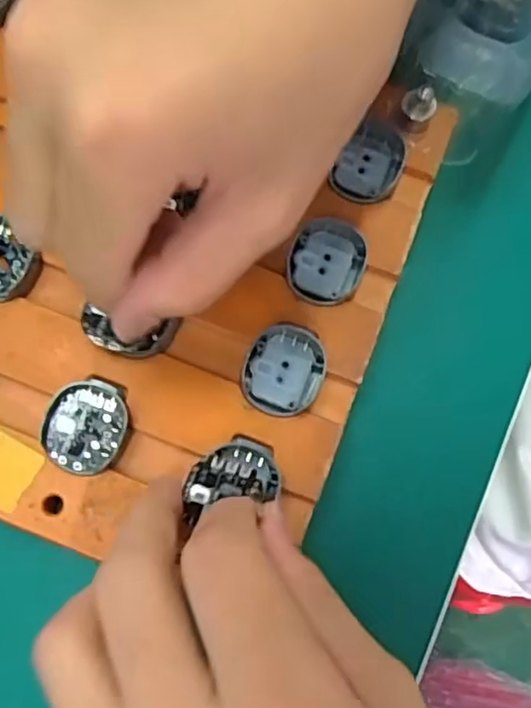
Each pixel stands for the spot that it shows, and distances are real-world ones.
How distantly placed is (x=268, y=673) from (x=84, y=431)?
10.4 centimetres

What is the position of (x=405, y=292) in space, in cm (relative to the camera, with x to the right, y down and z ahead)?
(4.7, -2.0, 22.1)

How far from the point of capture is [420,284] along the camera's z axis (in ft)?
0.742

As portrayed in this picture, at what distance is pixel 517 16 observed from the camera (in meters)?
0.239

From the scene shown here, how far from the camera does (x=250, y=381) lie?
203mm

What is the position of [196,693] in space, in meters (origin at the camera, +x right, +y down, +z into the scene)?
(-0.013, 0.064, 0.116)

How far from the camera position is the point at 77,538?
0.187 m

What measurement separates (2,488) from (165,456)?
0.167ft

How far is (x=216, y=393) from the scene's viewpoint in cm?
20.3

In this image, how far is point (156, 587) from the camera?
133 mm

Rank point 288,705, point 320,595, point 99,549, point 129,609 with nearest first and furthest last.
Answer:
point 288,705, point 129,609, point 320,595, point 99,549

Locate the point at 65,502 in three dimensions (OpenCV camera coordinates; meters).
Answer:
(-0.062, 0.046, 0.190)

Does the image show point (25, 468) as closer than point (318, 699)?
No

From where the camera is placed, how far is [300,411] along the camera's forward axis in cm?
20.3

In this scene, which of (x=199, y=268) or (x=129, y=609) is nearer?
(x=129, y=609)

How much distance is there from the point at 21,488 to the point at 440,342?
5.76 inches

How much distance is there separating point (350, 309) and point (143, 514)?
0.099m

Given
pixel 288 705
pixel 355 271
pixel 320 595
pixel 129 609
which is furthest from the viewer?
pixel 355 271

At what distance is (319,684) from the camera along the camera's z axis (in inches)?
4.49

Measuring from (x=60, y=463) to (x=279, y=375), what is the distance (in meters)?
0.074

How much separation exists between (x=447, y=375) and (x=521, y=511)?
17.4 cm

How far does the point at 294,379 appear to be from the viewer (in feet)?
0.673

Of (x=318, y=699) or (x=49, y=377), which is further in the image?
(x=49, y=377)
